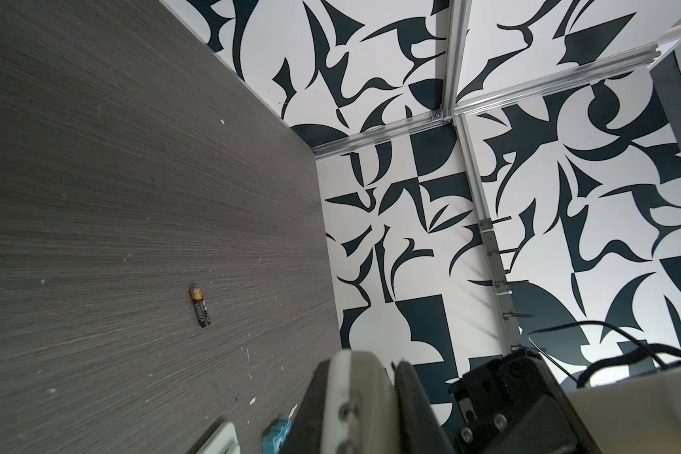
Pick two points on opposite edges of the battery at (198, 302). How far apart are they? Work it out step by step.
Real size: about 4.5 cm
Edges: (194, 288), (205, 326)
Size in the image = sqrt((205 - 194)^2 + (326 - 288)^2) = 40 px
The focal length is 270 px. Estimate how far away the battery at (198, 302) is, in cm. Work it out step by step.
Depth = focal length * real size / size in the image = 270 * 4.5 / 40 = 30.4 cm
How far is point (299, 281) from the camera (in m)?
0.56
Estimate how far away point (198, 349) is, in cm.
30.0
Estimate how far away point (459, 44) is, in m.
0.52
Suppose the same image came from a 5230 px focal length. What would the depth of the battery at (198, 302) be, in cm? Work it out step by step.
Depth = focal length * real size / size in the image = 5230 * 4.5 / 40 = 588.4 cm
